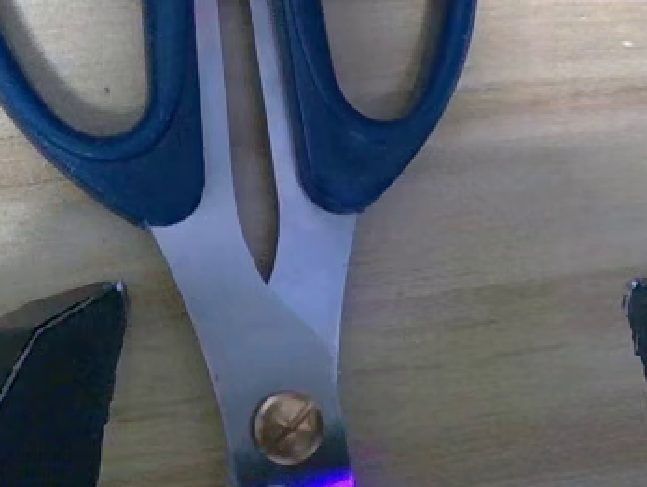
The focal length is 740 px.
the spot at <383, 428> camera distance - 4.6 in.
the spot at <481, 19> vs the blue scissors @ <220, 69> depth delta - 0.9 in.
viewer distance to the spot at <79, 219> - 4.2 in.
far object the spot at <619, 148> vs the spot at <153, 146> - The spot at <619, 148>.
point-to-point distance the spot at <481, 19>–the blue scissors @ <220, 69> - 2.0 in.
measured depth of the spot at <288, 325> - 4.1 in.
